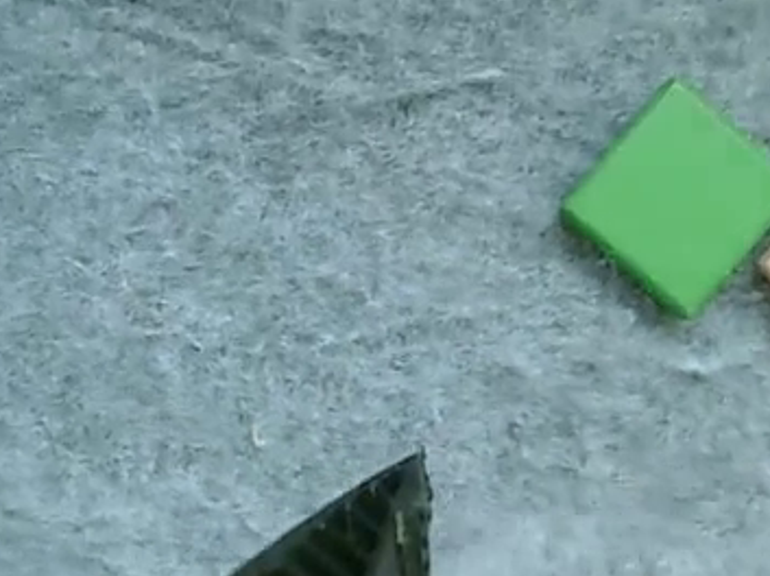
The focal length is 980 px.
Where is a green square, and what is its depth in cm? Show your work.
Pixel: (679, 195)
Opposite edges: (621, 270), (738, 132)
Size in the image = sqrt((738 - 621)^2 + (270 - 132)^2) = 181 px
Real size: about 3.6 cm
Distance = focal length * real size / size in the image = 980 * 3.6 / 181 = 19.5 cm
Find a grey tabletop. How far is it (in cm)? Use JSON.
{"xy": [114, 145], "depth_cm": 20.9}
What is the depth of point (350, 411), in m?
0.212
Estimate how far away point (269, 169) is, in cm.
20.8
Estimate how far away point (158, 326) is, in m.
0.211
